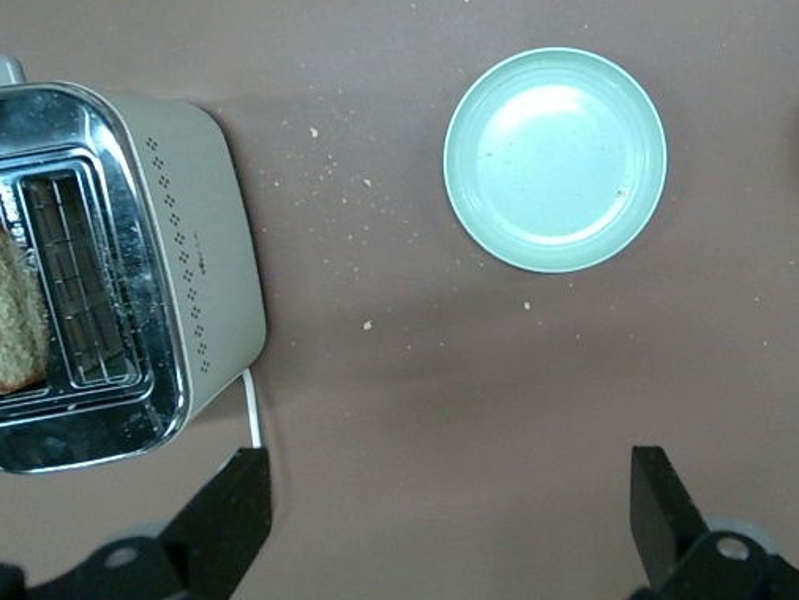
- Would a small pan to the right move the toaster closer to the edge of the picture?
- yes
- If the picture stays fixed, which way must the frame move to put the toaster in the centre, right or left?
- left
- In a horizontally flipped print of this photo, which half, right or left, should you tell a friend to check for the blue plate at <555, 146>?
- left
